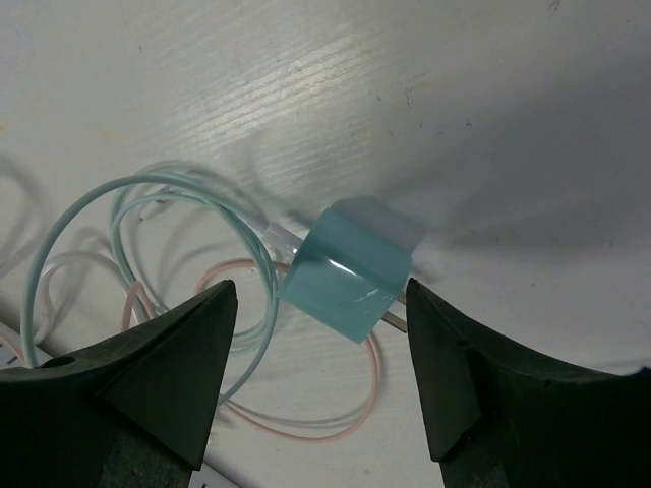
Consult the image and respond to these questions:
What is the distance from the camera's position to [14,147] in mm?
209

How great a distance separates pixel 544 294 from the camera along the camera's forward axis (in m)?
0.161

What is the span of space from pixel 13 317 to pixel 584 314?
0.352 m

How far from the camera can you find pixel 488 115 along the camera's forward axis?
0.139 m

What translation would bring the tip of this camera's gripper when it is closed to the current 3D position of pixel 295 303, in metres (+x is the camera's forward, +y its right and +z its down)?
(0.015, -0.010, 0.007)

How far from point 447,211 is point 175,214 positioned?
129mm

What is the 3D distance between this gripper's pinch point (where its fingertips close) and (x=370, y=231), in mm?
38

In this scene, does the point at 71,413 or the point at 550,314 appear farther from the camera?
the point at 550,314

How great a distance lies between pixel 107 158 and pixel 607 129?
0.211 meters

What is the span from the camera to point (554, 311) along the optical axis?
6.43 inches

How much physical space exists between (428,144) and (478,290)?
2.58 inches

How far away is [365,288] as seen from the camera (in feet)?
0.499

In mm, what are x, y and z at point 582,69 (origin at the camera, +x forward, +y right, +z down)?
(125, 79, -55)

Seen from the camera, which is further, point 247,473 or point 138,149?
point 247,473

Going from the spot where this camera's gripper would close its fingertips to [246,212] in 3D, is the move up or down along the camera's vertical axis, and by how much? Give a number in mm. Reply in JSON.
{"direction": "up", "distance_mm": 32}

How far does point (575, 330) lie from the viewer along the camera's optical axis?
164 millimetres

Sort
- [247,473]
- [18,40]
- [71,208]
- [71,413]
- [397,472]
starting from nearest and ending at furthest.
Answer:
1. [71,413]
2. [18,40]
3. [71,208]
4. [397,472]
5. [247,473]

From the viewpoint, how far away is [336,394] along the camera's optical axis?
22.3 centimetres

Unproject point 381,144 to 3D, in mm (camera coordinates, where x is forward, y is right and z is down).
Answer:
(154, 19, -37)

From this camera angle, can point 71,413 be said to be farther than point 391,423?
No

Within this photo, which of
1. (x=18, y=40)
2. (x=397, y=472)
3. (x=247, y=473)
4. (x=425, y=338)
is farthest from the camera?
(x=247, y=473)

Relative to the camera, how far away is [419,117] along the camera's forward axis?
145 millimetres

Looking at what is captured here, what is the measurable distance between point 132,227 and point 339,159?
121mm

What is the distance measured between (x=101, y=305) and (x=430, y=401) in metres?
0.220

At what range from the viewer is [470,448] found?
0.079m

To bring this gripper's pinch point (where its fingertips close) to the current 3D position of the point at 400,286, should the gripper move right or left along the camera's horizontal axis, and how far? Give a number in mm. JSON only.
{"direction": "right", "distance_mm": 31}

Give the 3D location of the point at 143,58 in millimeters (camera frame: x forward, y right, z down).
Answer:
(166, -80, -77)
